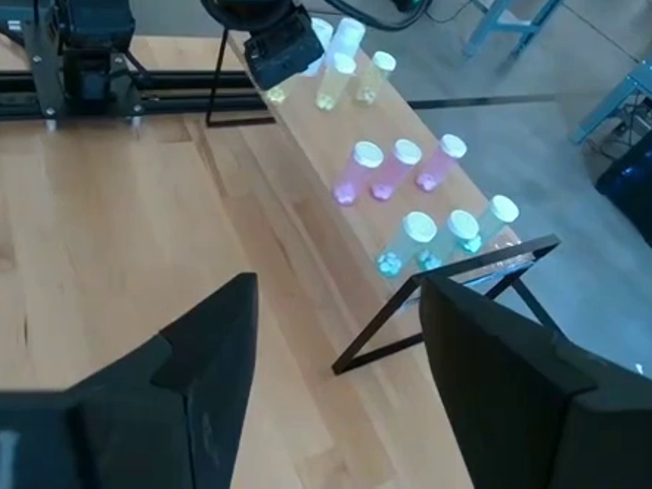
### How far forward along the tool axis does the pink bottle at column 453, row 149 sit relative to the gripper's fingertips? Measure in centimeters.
Along the gripper's pointing direction, the pink bottle at column 453, row 149 lies ahead of the fingertips by 38.0 cm.

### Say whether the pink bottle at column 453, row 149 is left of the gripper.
No

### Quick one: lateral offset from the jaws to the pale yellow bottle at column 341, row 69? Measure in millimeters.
Taken left-right from the claw, the pale yellow bottle at column 341, row 69 is located 44 mm to the right.

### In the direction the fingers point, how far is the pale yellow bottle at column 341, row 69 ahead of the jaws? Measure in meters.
The pale yellow bottle at column 341, row 69 lies ahead of the gripper tips, along the gripper axis, by 0.443 m.

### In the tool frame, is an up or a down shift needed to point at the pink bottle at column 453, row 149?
To aim directly at the pink bottle at column 453, row 149, the end effector must shift, in its own frame, down.

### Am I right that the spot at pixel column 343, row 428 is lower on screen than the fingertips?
Yes.

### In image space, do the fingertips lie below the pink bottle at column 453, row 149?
Yes.

